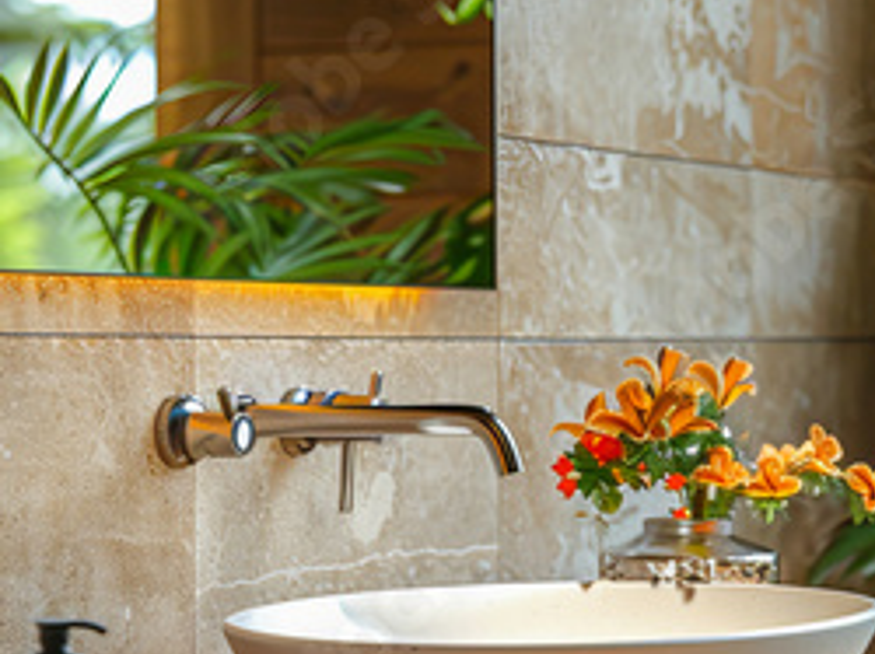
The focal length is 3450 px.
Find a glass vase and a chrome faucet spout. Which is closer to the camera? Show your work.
Glass vase: pixel (691, 554), depth ≈ 242.8 cm
Chrome faucet spout: pixel (323, 428), depth ≈ 218.0 cm
Comparison: 218.0 < 242.8
Closer: chrome faucet spout
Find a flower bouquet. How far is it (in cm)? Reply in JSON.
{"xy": [708, 452], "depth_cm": 241.7}
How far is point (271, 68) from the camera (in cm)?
225.3
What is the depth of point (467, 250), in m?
2.50
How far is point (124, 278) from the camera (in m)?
2.12
